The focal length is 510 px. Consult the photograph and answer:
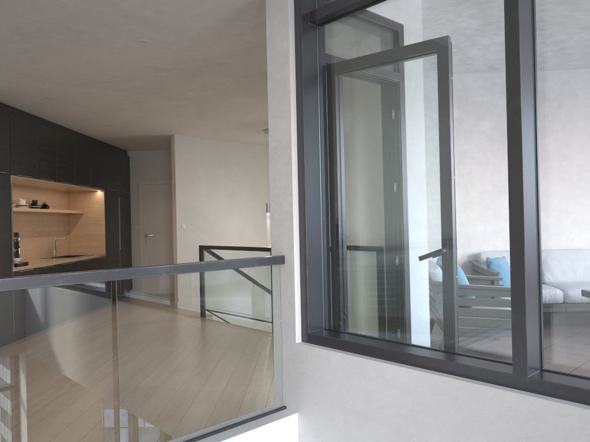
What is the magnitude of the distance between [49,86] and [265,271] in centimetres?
354

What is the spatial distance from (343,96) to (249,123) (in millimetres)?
4470

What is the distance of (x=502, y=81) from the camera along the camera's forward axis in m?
2.21

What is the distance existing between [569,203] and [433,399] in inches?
40.1

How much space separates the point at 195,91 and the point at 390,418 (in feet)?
13.3

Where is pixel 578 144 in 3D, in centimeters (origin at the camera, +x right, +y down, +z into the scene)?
(110, -30, 199)

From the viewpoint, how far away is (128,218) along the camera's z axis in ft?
30.9

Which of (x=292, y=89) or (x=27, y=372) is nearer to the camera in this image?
(x=27, y=372)

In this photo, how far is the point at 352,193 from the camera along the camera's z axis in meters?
2.83

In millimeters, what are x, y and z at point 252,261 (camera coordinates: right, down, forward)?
(-237, 224, 2821)

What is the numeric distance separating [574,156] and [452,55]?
0.73m

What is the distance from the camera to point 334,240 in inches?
115

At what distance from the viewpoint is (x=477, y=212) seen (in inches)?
90.4

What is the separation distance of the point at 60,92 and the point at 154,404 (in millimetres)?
4042

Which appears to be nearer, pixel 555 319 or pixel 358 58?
pixel 555 319

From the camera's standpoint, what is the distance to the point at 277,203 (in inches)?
119

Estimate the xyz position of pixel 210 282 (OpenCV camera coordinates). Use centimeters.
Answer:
(-44, 32, 266)

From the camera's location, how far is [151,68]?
457 centimetres

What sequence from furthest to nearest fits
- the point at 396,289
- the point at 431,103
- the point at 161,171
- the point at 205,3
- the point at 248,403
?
the point at 161,171, the point at 205,3, the point at 248,403, the point at 396,289, the point at 431,103

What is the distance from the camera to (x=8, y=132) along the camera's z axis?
5.72 metres

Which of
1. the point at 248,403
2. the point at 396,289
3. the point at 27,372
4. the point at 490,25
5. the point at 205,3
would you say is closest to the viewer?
the point at 27,372

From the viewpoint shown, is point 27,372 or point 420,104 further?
point 420,104

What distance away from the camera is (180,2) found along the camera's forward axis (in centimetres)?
322
